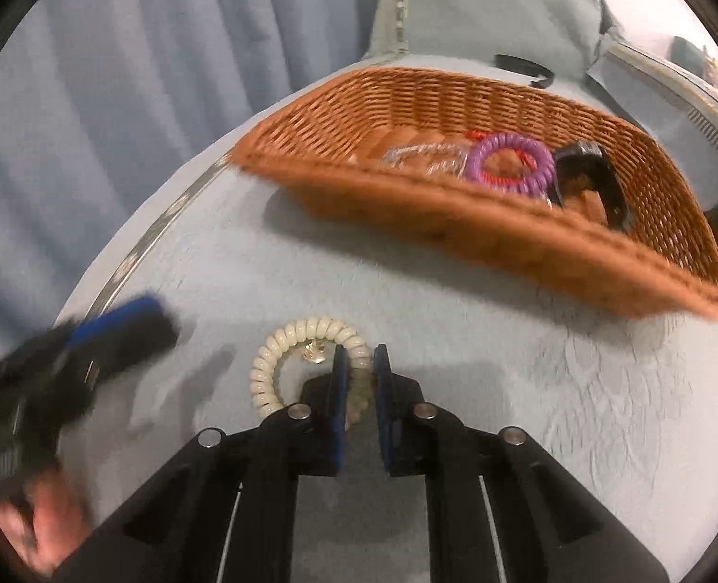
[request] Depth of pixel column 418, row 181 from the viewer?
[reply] That's 9.8 cm.
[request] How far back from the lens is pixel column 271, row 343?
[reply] It's roughly 13.2 cm from the lens.
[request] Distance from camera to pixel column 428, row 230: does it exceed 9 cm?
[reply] yes
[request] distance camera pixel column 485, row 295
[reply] The depth is 13.7 cm.
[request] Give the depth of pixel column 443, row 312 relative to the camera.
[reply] About 13.5 cm.
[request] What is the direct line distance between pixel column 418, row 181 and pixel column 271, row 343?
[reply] approx 9.7 cm
